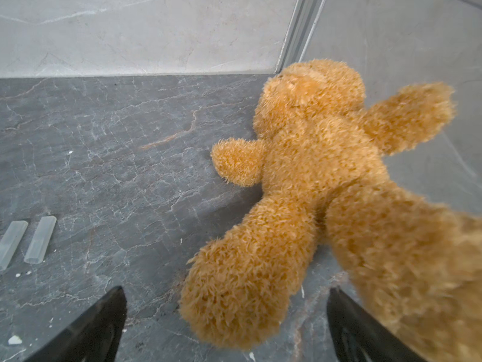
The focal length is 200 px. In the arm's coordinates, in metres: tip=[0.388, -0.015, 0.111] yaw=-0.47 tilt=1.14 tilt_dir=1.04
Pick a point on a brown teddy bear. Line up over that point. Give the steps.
Brown teddy bear: pixel (436, 265)
Where the gripper would land: (222, 307)
Gap right in the picture ≈ 0.081 m
Gap up in the picture ≈ 0.008 m
Picture right, in the arm's axes = (cos(yaw), sin(yaw)) = (cos(-0.47), sin(-0.47)) = (0.892, -0.453)
Picture up, in the arm's axes = (-sin(yaw), cos(yaw)) = (0.453, 0.892)
Move = gap right × picture right + gap up × picture up = 0.081 × (0.892, -0.453) + 0.008 × (0.453, 0.892) = (0.076, -0.030) m
New position = tip + move = (0.388, -0.015) + (0.076, -0.030) = (0.464, -0.045) m
Length of the move = √(0.076² + (-0.030)²) = 0.082 m
Lined up before moving (within 0.02 m)? 0.082 ≥ 0.02, so no
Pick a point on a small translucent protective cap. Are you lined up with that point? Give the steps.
Small translucent protective cap: pixel (41, 237)
Where the gripper would land: (222, 307)
Gap right in the picture ≈ -0.158 m
Gap up in the picture ≈ 0.053 m
Picture right, in the arm's axes = (cos(yaw), sin(yaw)) = (cos(-0.47), sin(-0.47)) = (0.892, -0.453)
Picture up, in the arm's axes = (-sin(yaw), cos(yaw)) = (0.453, 0.892)
Move = gap right × picture right + gap up × picture up = -0.158 × (0.892, -0.453) + 0.053 × (0.453, 0.892) = (-0.117, 0.119) m
New position = tip + move = (0.388, -0.015) + (-0.117, 0.119) = (0.271, 0.104) m
Length of the move = √((-0.117)² + 0.119²) = 0.167 m
Lined up (within 0.02 m)? 0.167 ≥ 0.02, so no
